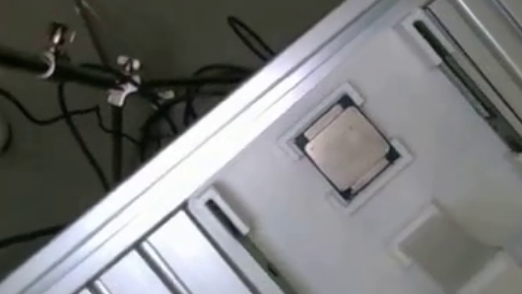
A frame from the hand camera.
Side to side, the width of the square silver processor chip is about 5.0 centimeters.
